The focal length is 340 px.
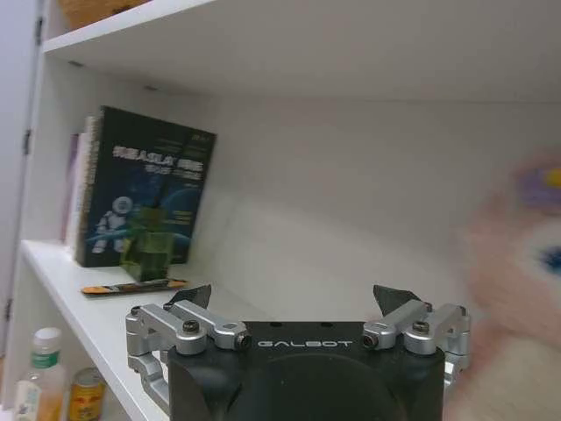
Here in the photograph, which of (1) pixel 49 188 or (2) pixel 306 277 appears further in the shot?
(1) pixel 49 188

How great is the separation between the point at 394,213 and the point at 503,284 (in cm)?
17.0

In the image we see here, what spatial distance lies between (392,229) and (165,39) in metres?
0.321

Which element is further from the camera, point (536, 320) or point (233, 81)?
point (233, 81)

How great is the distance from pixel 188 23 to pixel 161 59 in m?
0.164

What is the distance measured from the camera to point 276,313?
0.508 meters

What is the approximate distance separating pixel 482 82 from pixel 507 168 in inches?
3.50

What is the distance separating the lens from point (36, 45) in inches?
60.18

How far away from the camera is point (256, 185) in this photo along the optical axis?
1.812 feet

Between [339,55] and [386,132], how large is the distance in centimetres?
13.8

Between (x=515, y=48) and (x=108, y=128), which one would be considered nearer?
(x=515, y=48)

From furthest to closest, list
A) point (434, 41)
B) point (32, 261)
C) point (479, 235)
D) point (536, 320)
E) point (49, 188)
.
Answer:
point (49, 188) → point (32, 261) → point (479, 235) → point (434, 41) → point (536, 320)

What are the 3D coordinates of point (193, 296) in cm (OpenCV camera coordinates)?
(-4.4, 4.4, 18.1)

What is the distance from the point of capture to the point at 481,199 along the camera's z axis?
332 millimetres

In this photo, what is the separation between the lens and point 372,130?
0.414m

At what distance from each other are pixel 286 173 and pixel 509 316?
342 mm

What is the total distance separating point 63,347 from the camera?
2.354 feet

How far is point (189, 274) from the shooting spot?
0.622m

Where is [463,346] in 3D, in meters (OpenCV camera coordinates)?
(0.089, 0.063, 0.161)

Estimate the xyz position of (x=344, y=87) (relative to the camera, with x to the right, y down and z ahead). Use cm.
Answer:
(7.6, -14.1, 38.3)

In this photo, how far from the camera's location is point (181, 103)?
0.710 metres

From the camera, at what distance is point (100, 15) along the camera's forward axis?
0.510 m

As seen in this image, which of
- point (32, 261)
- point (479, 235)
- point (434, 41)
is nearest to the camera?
point (434, 41)
